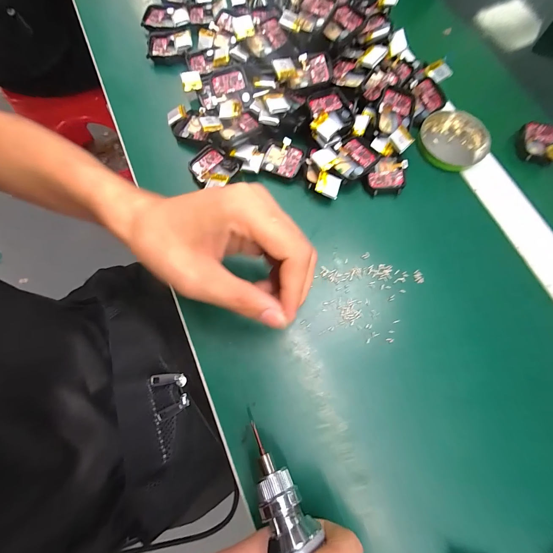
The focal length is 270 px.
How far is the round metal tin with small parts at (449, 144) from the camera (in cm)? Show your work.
Edge pixels: (417, 141), (491, 141)
Actual size ≈ 7.5 cm
Size in the image = 491 - 417 = 74 px
Distance from the camera = focal length · actual size / size in the image = 270 · 7.5 / 74 = 27.4 cm
